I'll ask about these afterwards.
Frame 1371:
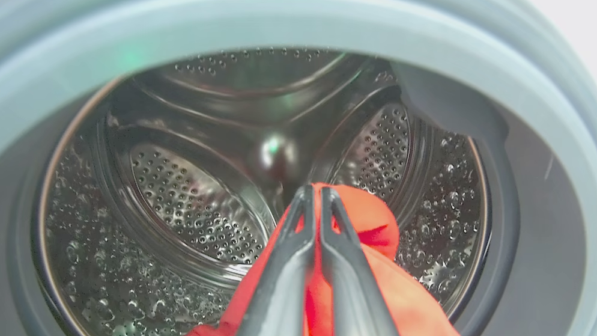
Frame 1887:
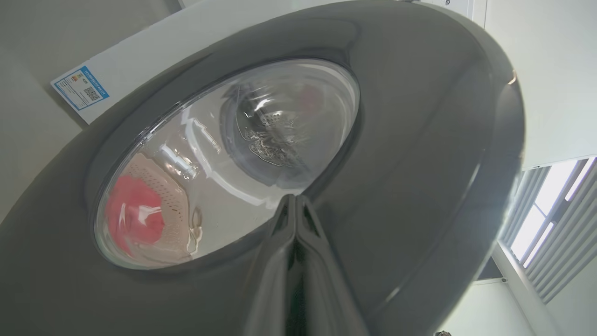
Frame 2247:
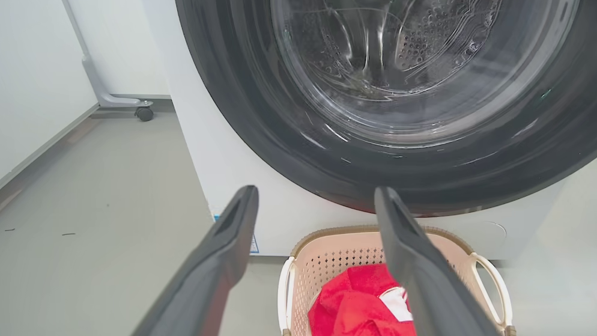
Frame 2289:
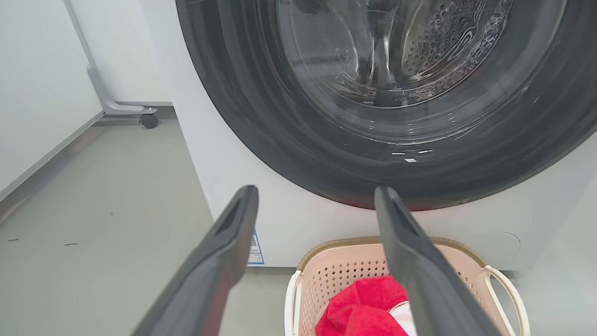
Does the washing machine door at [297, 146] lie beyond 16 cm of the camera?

Yep

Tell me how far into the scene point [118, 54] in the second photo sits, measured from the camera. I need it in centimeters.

Looks like 36.7 cm.

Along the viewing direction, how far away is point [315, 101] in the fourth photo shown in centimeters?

37.9 cm.

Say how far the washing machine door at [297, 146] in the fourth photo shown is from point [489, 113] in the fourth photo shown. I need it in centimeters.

23.4 cm

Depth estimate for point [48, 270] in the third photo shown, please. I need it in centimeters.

I'd say 61.7 cm.

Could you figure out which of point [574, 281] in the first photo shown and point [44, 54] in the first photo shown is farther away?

Point [574, 281] in the first photo shown is the farther one.

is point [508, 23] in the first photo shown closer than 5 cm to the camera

Nope

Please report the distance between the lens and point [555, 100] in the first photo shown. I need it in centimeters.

I'd say 8.0 cm.

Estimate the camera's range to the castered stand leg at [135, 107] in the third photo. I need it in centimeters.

Looks like 105.3 cm.

